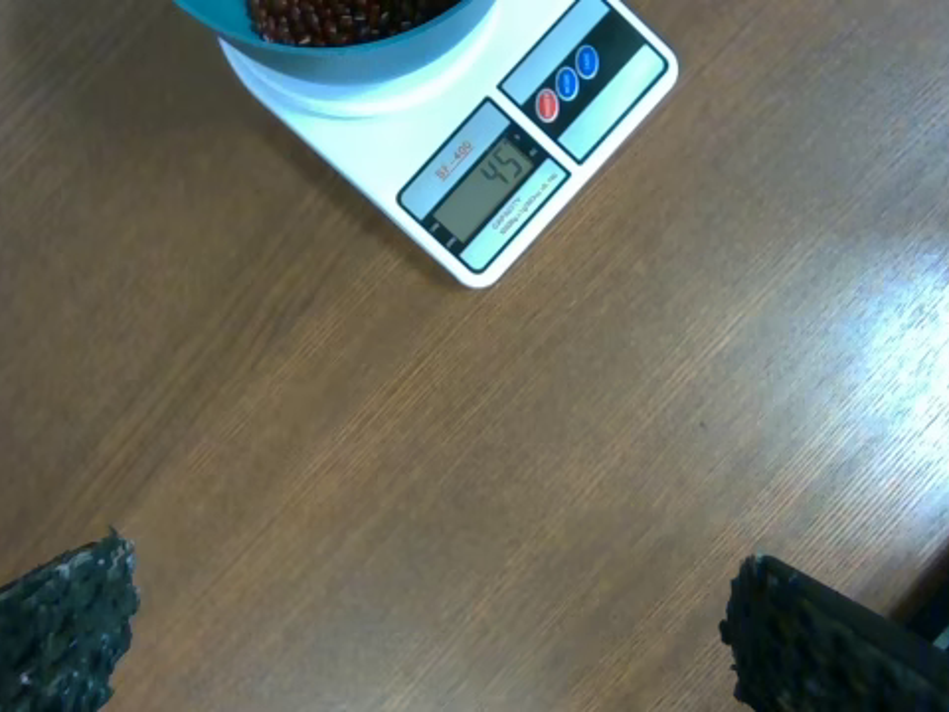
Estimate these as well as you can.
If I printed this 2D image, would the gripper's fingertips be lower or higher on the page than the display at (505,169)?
Lower
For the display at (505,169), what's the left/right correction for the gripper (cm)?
Right: 3.0 cm
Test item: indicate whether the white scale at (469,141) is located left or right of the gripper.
Right
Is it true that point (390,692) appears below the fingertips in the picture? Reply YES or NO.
YES
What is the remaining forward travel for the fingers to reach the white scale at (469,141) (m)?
0.252 m
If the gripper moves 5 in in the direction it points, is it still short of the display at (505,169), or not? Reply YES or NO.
YES
